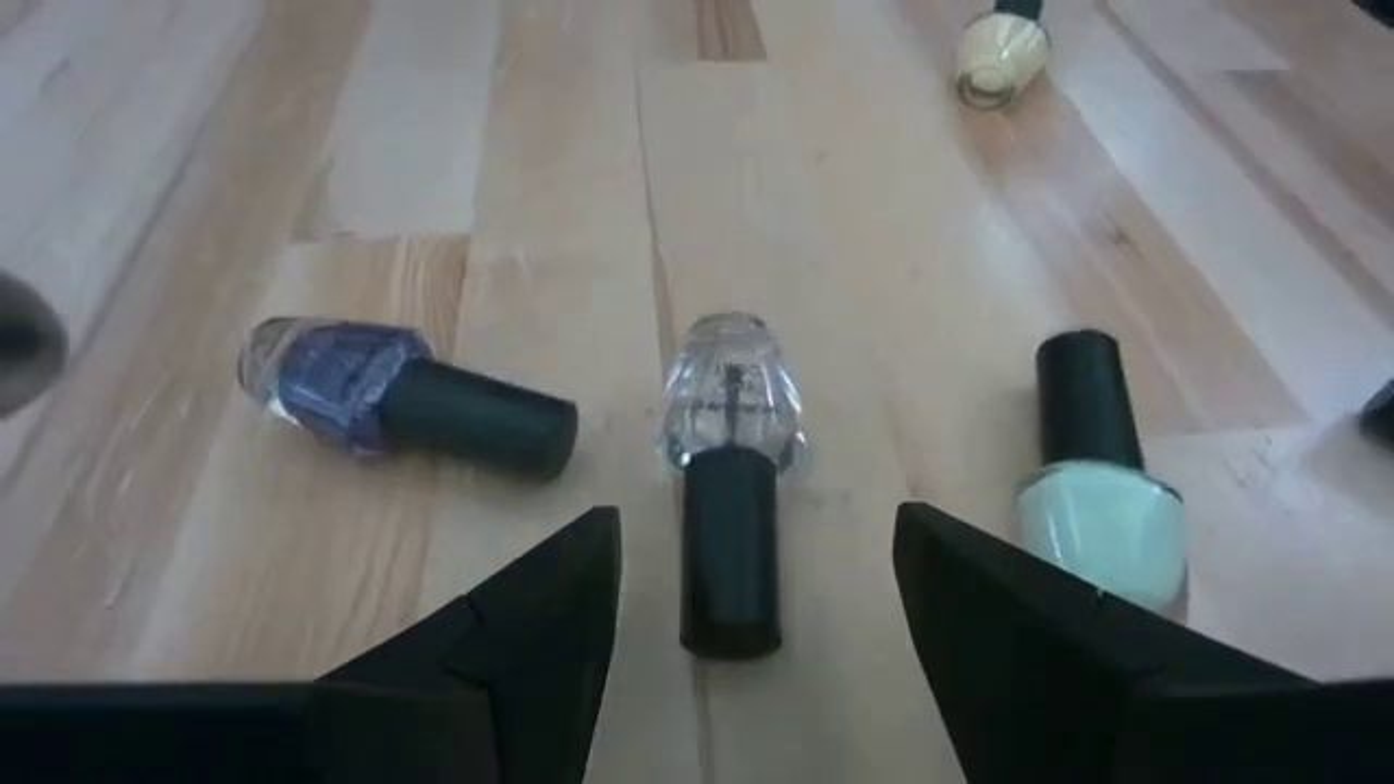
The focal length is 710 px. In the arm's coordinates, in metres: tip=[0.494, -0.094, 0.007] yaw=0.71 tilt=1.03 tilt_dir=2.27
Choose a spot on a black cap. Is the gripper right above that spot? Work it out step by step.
Black cap: pixel (451, 412)
Spot straight below the gripper: (764, 539)
Offset right in the image ≈ -0.056 m
Offset up in the image ≈ 0.024 m
Image right, in the arm's axes = (cos(yaw), sin(yaw)) = (cos(0.71), sin(0.71)) = (0.758, 0.652)
Image up, in the arm's axes = (-sin(yaw), cos(yaw)) = (-0.652, 0.758)
Move = offset right × image right + offset up × image up = -0.056 × (0.758, 0.652) + 0.024 × (-0.652, 0.758) = (-0.058, -0.018) m
New position = tip + move = (0.494, -0.094) + (-0.058, -0.018) = (0.436, -0.112) m
Distance to move = √((-0.058)² + (-0.018)²) = 0.061 m
Lined up (within 0.02 m)? 0.061 ≥ 0.02, so no
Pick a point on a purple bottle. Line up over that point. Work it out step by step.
Purple bottle: pixel (345, 377)
Spot straight below the gripper: (764, 539)
Offset right in the image ≈ -0.076 m
Offset up in the image ≈ 0.030 m
Image right, in the arm's axes = (cos(yaw), sin(yaw)) = (cos(0.71), sin(0.71)) = (0.758, 0.652)
Image up, in the arm's axes = (-sin(yaw), cos(yaw)) = (-0.652, 0.758)
Move = offset right × image right + offset up × image up = -0.076 × (0.758, 0.652) + 0.030 × (-0.652, 0.758) = (-0.077, -0.027) m
New position = tip + move = (0.494, -0.094) + (-0.077, -0.027) = (0.417, -0.121) m
Distance to move = √((-0.077)² + (-0.027)²) = 0.082 m
Already lined up (within 0.02 m)? 0.082 ≥ 0.02, so no
